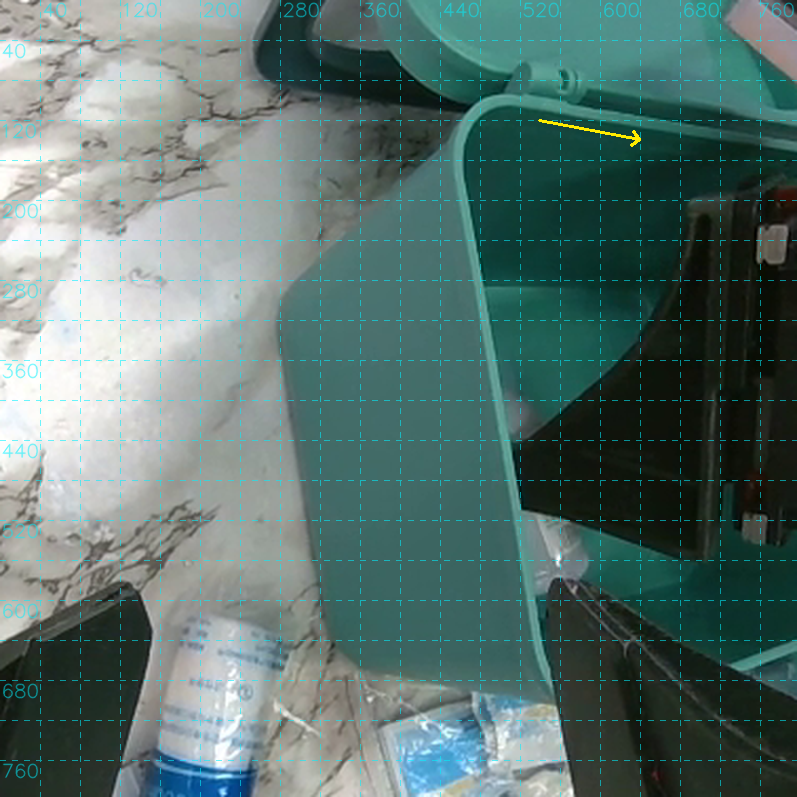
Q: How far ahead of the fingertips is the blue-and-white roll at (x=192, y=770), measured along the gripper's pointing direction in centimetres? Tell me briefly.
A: 1.1 cm more.
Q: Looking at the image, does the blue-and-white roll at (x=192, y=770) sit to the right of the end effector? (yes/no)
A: No.
